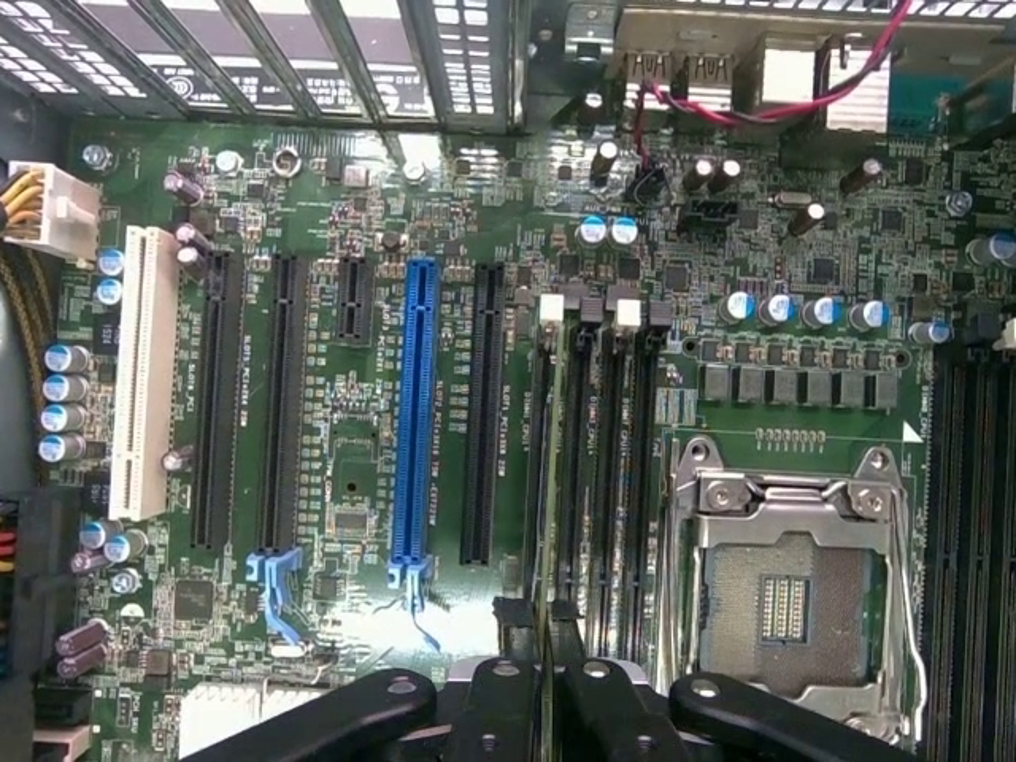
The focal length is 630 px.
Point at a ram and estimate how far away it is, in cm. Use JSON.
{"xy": [550, 508], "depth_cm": 18.2}
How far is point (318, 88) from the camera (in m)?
0.174
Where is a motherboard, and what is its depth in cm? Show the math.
Pixel: (365, 207)
Endpoints: (59, 440), (929, 458)
Size in the image = √((929 - 59)² + (458 - 440)²) = 870 px
True size ≈ 26.6 cm
Depth = focal length × true size / size in the image = 630 × 26.6 / 870 = 19.3 cm
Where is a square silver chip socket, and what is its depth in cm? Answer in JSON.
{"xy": [788, 588], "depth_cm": 19.0}
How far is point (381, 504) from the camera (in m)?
0.193
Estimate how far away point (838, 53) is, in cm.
16.5
